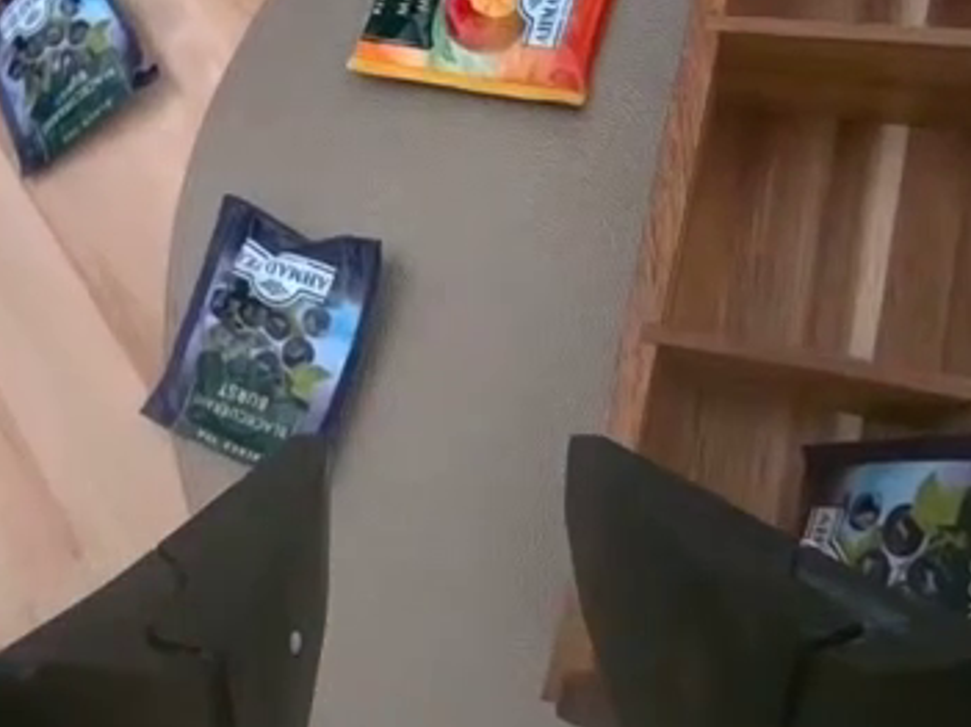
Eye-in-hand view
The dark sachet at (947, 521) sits 112 mm from the gripper's fingertips.
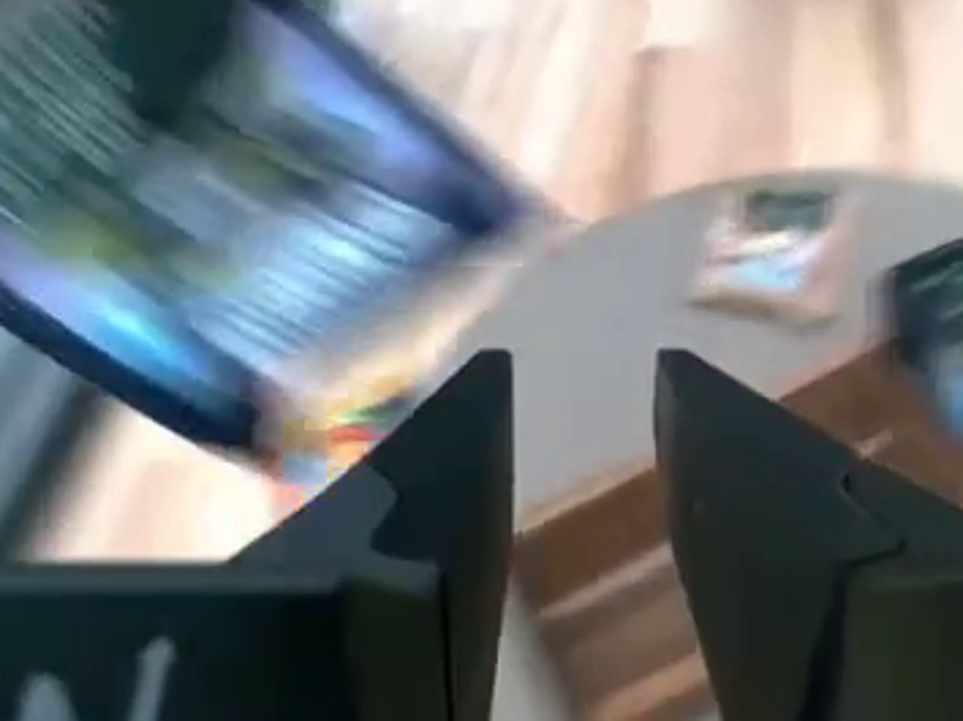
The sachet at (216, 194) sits 59 mm from the gripper's fingertips.
